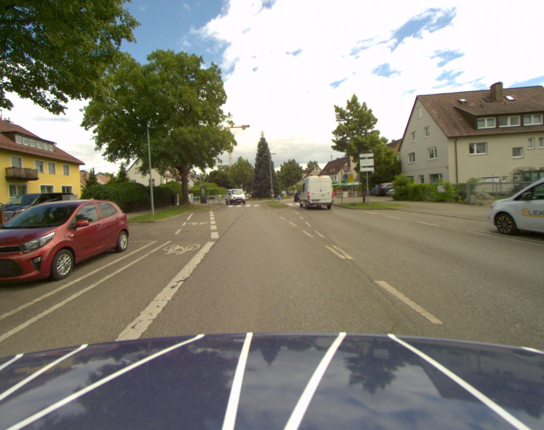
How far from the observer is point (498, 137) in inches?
1206

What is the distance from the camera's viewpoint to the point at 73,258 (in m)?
5.28

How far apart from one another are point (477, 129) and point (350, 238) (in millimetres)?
30122

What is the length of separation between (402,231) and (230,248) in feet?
21.2

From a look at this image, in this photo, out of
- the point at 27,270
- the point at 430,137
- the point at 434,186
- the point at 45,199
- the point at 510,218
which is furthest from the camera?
the point at 430,137

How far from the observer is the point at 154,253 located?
7.74 m

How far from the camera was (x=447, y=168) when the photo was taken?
103ft

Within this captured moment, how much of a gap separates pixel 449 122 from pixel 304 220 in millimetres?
26623

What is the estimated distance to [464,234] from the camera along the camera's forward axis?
9.82 metres

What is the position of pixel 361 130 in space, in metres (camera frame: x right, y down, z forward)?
(7.74, -7.45, 24.46)

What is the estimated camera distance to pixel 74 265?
17.6 ft

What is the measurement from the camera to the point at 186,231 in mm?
11942

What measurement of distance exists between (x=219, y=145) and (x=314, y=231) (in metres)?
14.7

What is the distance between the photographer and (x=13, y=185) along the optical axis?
83.7 ft

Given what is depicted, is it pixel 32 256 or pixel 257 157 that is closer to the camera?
pixel 32 256

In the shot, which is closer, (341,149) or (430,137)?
(341,149)

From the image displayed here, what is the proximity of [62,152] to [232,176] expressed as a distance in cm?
4318

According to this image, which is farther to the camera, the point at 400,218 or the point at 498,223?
the point at 400,218

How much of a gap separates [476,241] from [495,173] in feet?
95.0

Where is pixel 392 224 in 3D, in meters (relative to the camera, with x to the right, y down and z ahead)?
(5.26, 0.38, 12.73)

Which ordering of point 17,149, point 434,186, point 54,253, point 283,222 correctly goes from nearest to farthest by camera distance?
point 54,253 < point 283,222 < point 434,186 < point 17,149

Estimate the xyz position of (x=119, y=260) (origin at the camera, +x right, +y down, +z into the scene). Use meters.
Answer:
(-4.06, 1.19, 7.05)

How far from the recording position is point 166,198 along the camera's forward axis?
29696 millimetres
